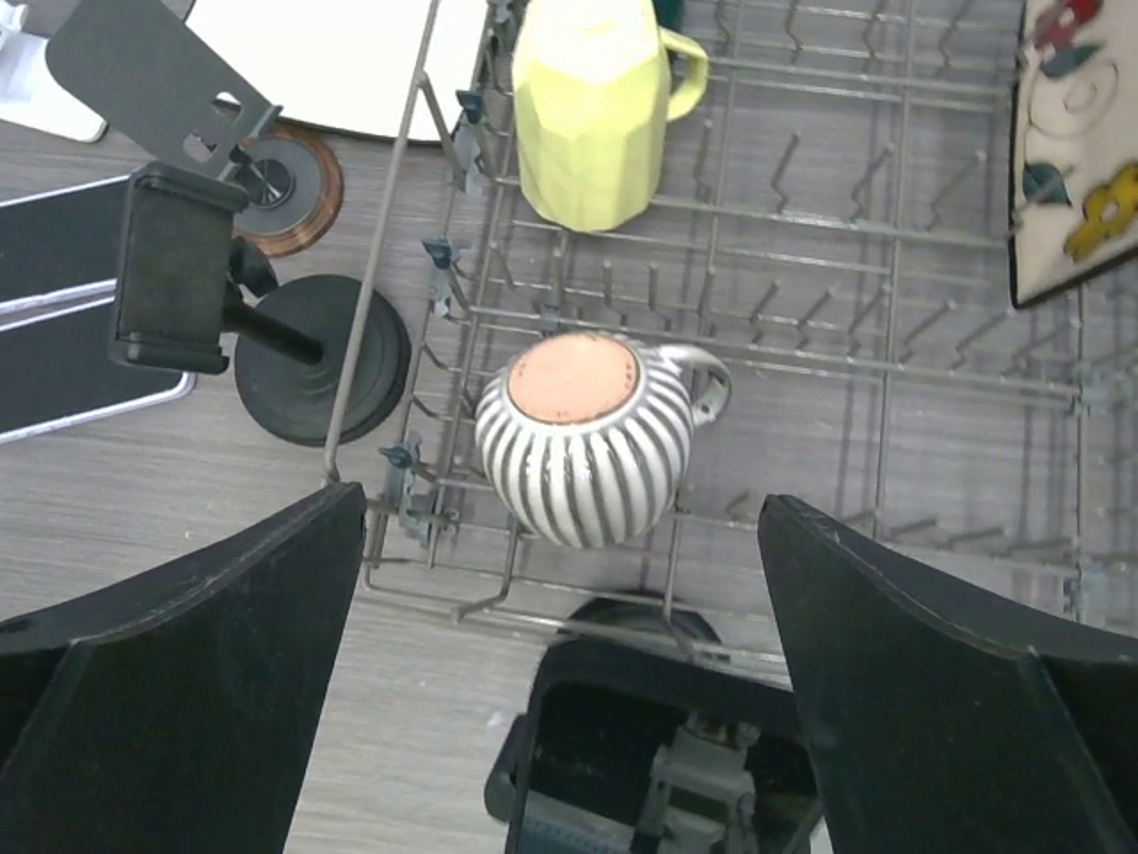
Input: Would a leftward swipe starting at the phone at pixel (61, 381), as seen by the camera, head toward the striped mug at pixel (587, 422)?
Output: No
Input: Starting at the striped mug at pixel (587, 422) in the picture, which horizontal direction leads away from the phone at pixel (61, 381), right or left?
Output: Right
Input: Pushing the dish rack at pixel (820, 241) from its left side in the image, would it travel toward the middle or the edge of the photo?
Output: The edge
